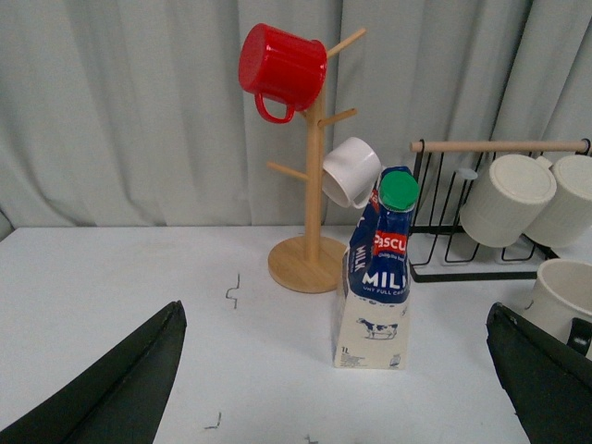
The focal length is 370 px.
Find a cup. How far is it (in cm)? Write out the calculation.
Position in the image: (282, 65)
Edges: (265, 119), (292, 34)
Apparent span = √((292 - 265)² + (119 - 34)²) = 89 px
Physical span ≈ 8.5 cm
Depth = focal length · physical span / apparent span = 370 · 8.5 / 89 = 35.3 cm
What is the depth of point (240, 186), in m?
0.57
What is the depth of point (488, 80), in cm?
49.2
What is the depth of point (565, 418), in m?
0.07
